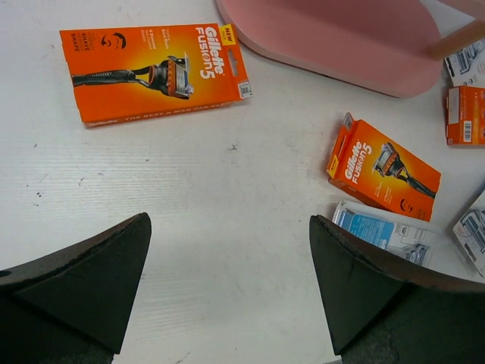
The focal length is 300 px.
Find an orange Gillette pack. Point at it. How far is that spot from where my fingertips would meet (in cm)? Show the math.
Where the fingertips would meet: pixel (230, 219), depth ≈ 14.9 cm
Orange Gillette pack: pixel (133, 73), depth ≈ 32.1 cm
Forward = object depth - fingertip depth = 32.1 - 14.9 = 17.2 cm
Right of the fingertips ≈ -11.1 cm
Down from the fingertips ≈ -13.8 cm
Distance = √(forward² + right² + down²) = √(17.2² + (-11.1)² + (-13.8)²) = 24.7 cm
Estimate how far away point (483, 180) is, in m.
0.538
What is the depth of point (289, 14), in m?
0.396
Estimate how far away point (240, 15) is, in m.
0.370
